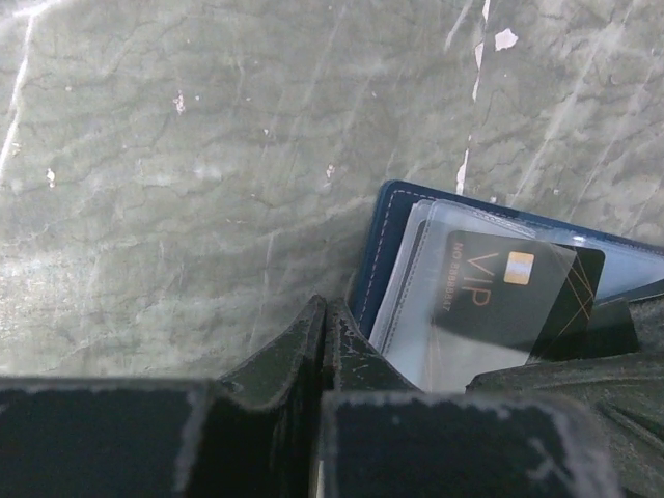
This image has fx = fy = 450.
What gripper opening do I need for the black VIP credit card at (517, 284)?
4.0 centimetres
How long is the black VIP credit card at (517, 284) please?
5.8 centimetres
